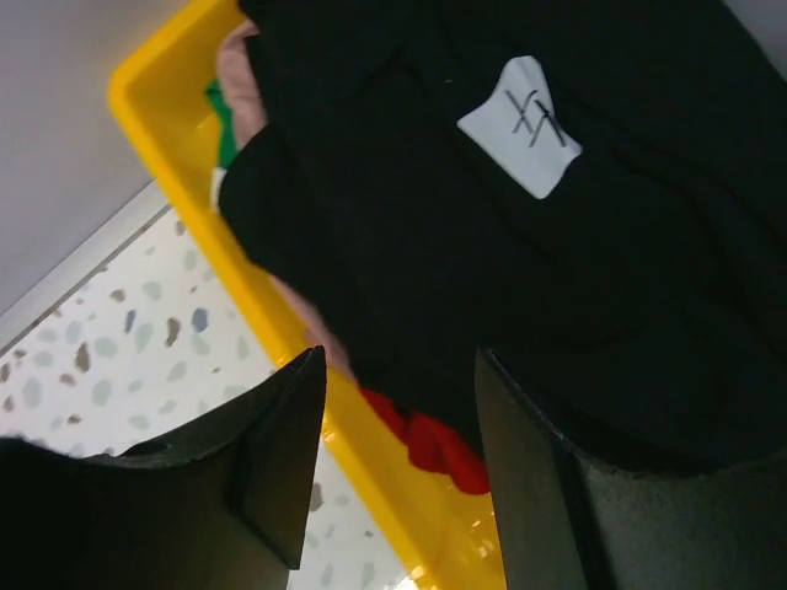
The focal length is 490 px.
**Question:** Going by the picture, should the black cloth at column 630, row 289 be shifted right or left to make it less off-centre?
**Answer:** Left.

**Question:** Which half of the photo would you search to find the part of the black cloth at column 630, row 289, right or left?
**Answer:** Right.

